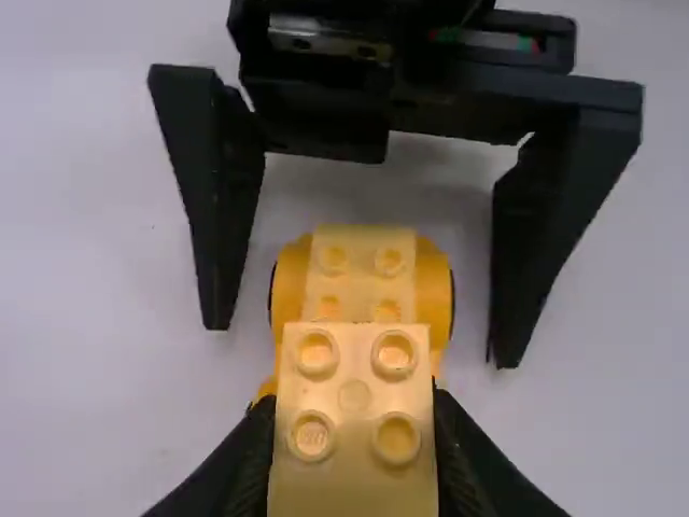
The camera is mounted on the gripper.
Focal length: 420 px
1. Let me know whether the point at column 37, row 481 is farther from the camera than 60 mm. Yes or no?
yes
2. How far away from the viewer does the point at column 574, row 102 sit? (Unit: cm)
11.2 cm
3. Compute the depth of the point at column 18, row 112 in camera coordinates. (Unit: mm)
219 mm
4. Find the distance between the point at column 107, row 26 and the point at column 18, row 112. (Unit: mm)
81 mm
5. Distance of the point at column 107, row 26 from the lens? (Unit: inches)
10.1 in
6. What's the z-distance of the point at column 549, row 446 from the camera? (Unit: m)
0.135 m
